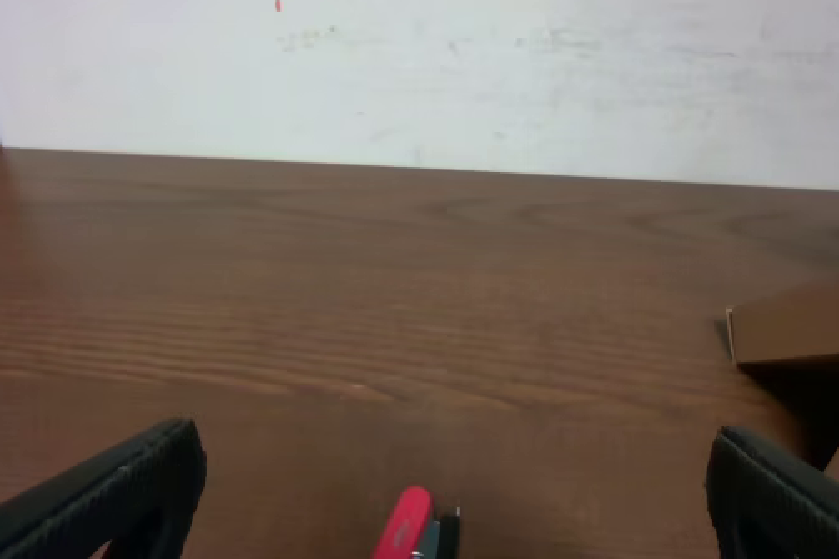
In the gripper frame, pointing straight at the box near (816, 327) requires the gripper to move down.
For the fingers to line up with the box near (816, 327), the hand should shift 19 cm to the right.
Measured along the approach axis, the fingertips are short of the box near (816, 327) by 17 cm.
